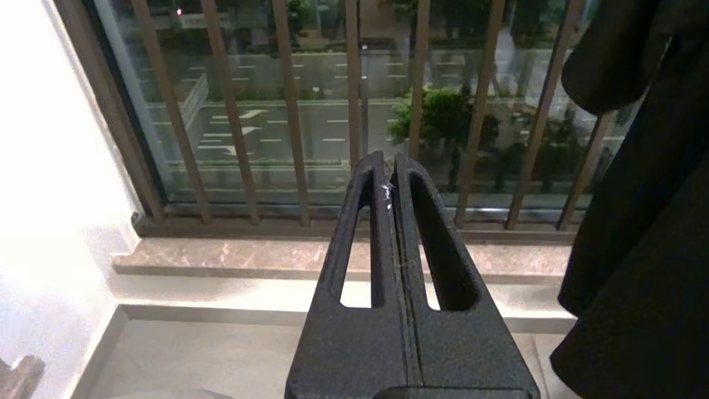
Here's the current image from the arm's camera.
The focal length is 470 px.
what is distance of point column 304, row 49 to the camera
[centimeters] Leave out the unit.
87.7
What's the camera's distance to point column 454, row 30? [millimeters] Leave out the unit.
837
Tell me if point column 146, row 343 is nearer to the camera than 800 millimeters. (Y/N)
N
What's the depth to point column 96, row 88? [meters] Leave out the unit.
0.952
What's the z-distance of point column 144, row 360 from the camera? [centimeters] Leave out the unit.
124.4
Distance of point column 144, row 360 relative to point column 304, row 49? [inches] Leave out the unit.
36.6
